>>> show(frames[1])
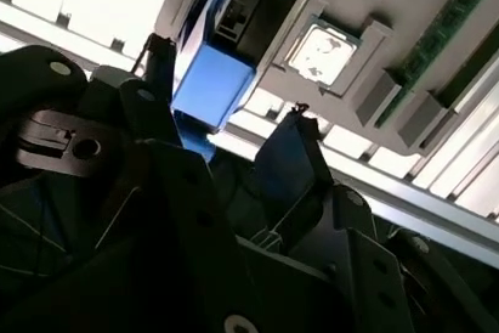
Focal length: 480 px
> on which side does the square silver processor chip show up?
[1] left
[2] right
2
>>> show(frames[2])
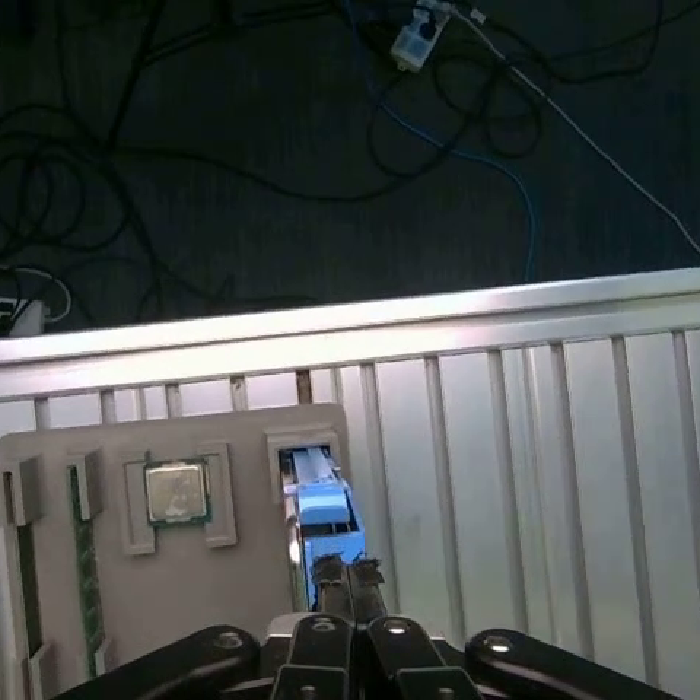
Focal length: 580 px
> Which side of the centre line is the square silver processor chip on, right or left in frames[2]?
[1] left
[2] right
1
